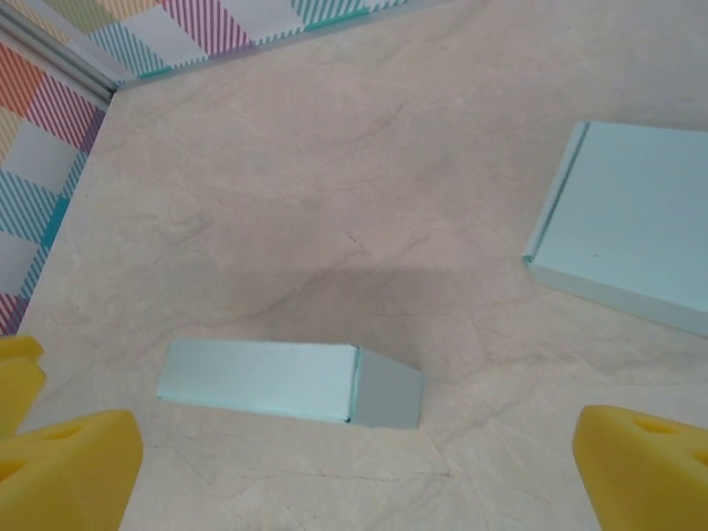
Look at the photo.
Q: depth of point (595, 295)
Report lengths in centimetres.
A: about 26.9 cm
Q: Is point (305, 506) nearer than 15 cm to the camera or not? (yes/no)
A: no
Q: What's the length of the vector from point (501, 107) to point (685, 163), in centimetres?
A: about 15.1 cm
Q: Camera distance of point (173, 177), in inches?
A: about 21.7 in
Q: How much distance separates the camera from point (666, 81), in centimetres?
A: about 30.4 cm
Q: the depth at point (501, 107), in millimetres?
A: about 360 mm
